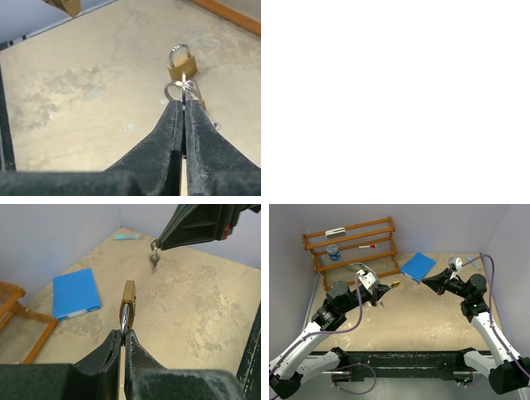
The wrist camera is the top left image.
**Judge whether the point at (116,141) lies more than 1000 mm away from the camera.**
no

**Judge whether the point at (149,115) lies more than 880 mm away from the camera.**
no

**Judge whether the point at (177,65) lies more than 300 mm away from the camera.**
yes

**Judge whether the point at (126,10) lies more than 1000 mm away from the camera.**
no

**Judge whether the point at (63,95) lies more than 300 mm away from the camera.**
yes

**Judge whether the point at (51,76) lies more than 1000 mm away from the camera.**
no

